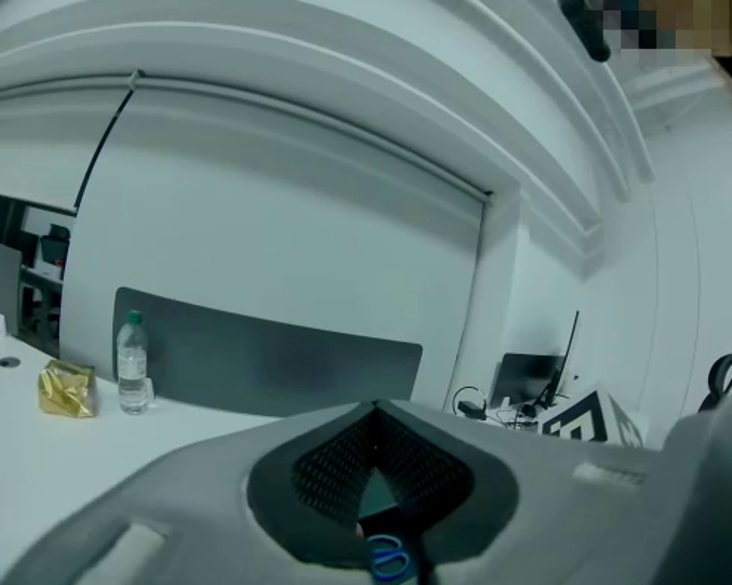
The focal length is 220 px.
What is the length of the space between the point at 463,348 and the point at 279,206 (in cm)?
102.5

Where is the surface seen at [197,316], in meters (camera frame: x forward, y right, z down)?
(0.441, -0.379, 0.053)

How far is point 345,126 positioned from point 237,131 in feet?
1.380

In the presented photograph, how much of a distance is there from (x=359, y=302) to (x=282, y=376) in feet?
1.400

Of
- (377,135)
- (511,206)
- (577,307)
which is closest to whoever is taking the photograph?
(377,135)

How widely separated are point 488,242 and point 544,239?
1.307 feet

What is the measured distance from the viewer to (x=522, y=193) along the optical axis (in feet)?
2.955

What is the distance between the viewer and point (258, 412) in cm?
50.1

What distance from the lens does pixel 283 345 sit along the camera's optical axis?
0.511m

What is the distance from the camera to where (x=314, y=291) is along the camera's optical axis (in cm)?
80.6

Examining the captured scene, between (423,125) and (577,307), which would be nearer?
(423,125)

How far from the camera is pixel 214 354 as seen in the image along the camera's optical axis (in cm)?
45.8

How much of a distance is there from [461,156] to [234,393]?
119.7 centimetres

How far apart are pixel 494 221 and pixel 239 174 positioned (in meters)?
1.161

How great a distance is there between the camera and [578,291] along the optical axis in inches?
48.92

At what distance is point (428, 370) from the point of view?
3.249ft

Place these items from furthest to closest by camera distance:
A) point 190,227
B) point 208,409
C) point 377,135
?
point 377,135, point 190,227, point 208,409

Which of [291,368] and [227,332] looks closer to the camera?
[227,332]

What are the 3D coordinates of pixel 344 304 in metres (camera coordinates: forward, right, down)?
(0.845, -0.082, 0.045)

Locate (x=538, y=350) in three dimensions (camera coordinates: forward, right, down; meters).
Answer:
(1.060, 0.990, 0.337)

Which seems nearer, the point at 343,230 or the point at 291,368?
the point at 291,368

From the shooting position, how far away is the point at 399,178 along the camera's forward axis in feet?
2.965

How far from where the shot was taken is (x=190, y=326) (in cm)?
43.7
